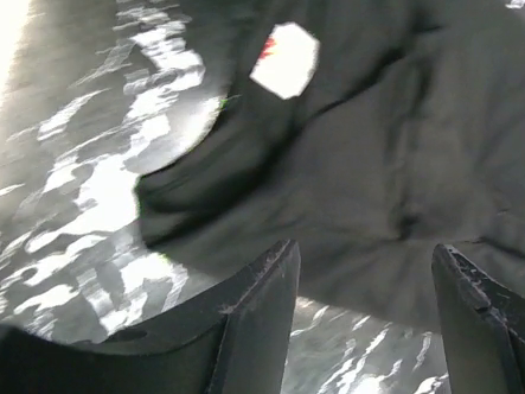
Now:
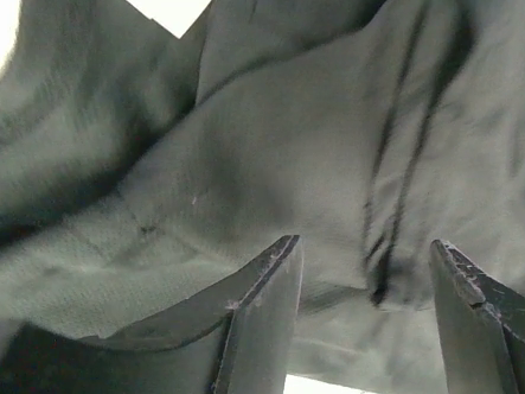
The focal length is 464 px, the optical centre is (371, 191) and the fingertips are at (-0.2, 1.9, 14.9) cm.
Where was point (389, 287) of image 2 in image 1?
[407, 231]
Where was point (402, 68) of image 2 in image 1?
[395, 101]
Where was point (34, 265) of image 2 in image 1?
[230, 223]
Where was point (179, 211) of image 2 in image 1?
[294, 189]
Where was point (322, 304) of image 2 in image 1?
[369, 250]
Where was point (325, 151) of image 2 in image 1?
[361, 152]
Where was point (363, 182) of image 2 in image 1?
[383, 168]
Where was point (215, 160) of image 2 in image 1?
[307, 162]
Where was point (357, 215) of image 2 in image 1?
[383, 188]
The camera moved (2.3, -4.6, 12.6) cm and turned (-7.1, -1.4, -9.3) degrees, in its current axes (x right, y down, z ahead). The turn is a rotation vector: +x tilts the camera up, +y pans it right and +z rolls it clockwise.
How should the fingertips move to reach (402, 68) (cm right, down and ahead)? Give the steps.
In image 1: (395, 101)
Lens distortion: small
With the camera's turn undone = (395, 101) rotated by (7.1, 1.4, 9.3) degrees = (427, 46)
Disparity in x = 427 - 402 = 25 px
Pixels from centre = 427 - 371 = 56 px
Depth = (focal length × move right - pixels from centre × move ahead) / disparity = (464 × 2.3 - 56 × 12.6) / 25 = (1067.2 - 705.6) / 25 = 361.6 / 25 = 14.5 cm
Right of the camera = (x - centre x) × depth / focal length = (402 - 371) × 14.5 / 464 = 1.0 cm
Down from the camera = (y - centre y) × depth / focal length = (68 - 191) × 14.5 / 464 = -3.8 cm
From the fingertips = (right, down, depth) - fingertips = (1.0, -3.8, 14.5) - (-0.2, 1.9, 14.9) = (1.2, -5.7, -0.4) cm
Would closing now pinch that exact spot? no
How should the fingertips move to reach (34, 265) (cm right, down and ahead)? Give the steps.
In image 1: (230, 223)
Lens distortion: small
With the camera's turn undone = (230, 223) rotated by (7.1, 1.4, 9.3) degrees = (243, 143)
Disparity in x = 243 - 34 = 209 px
Pixels from centre = 243 - 371 = -128 px
Depth = (focal length × move right - pixels from centre × move ahead) / disparity = (464 × 2.3 - (-128) × 12.6) / 209 = (1067.2 - (-1612.8)) / 209 = 2680 / 209 = 12.8 cm
Right of the camera = (x - centre x) × depth / focal length = (34 - 371) × 12.8 / 464 = -9.3 cm
Down from the camera = (y - centre y) × depth / focal length = (265 - 191) × 12.8 / 464 = 2.0 cm
From the fingertips = (right, down, depth) - fingertips = (-9.3, 2.0, 12.8) - (-0.2, 1.9, 14.9) = (-9.1, 0.1, -2.1) cm
Would closing now pinch that exact spot? no
